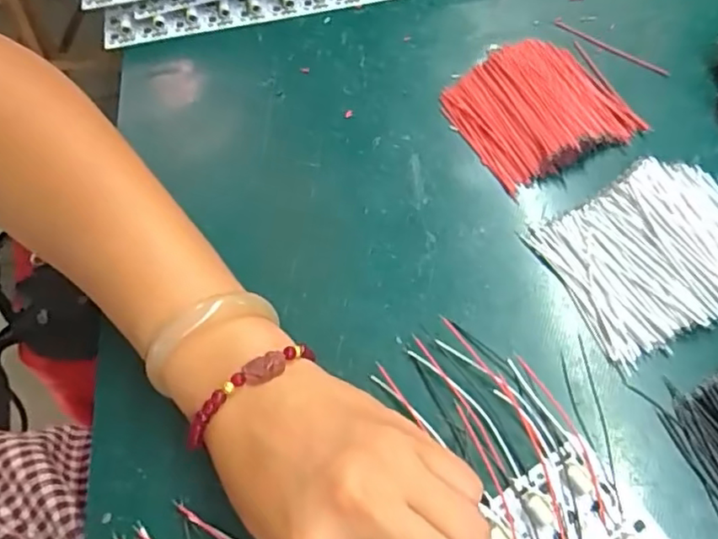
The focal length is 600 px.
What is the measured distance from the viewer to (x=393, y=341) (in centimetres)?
30.9

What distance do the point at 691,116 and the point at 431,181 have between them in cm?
16.6

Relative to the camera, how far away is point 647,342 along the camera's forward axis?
11.57 inches

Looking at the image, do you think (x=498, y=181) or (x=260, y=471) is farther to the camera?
(x=498, y=181)

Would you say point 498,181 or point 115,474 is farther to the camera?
point 498,181

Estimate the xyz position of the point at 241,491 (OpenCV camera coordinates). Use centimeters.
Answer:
(-4.4, 8.4, 23.0)

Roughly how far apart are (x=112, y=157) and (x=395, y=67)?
0.633 ft

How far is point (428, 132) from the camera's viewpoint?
0.372 m

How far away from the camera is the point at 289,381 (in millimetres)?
253

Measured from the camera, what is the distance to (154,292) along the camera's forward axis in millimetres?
260

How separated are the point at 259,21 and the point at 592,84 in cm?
23.2

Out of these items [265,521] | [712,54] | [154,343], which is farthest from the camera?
[712,54]

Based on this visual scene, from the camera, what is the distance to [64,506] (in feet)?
1.267

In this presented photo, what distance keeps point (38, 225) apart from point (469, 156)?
0.762 feet

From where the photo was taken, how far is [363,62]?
15.80 inches

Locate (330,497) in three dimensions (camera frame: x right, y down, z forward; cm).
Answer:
(-0.9, 7.6, 20.3)

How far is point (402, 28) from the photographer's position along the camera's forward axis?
41.7 centimetres

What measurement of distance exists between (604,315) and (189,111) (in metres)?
0.284

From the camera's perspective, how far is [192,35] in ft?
1.396

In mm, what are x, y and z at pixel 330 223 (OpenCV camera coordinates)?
(-16, -26, 347)

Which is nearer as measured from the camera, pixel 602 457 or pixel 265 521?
pixel 265 521

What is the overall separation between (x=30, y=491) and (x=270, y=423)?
0.250m

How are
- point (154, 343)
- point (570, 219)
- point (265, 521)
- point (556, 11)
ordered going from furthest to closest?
point (556, 11), point (570, 219), point (154, 343), point (265, 521)
